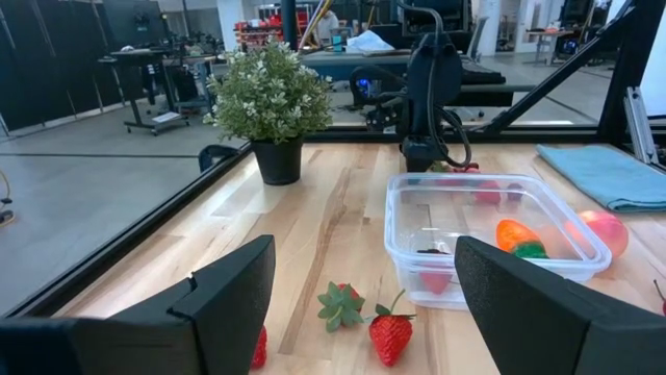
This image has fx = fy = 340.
[request] Find the distance between the potted plant at pixel (270, 104) and the surface at (342, 338).
A: 56.8 centimeters
B: 10.3 centimeters
C: 18.2 centimeters
D: 32.1 centimeters
[reply] D
[request] Find the distance between the surface at (234, 205) and the teal cloth at pixel (611, 174).
A: 102.1 centimeters
B: 55.1 centimeters
[reply] B
[request] Find the distance between the surface at (574, 191) and the surface at (245, 73).
A: 68.8 centimeters
B: 35.1 centimeters
C: 25.0 centimeters
D: 49.1 centimeters
[reply] D
[request] Find the distance between the surface at (43, 219) and the surface at (480, 321).
A: 264.8 centimeters
B: 127.6 centimeters
[reply] A
[request] Along the viewing direction, how far away is the teal cloth at pixel (611, 174)?
A: 8.8 centimeters
B: 27.5 centimeters
C: 48.6 centimeters
D: 15.6 centimeters
[reply] C
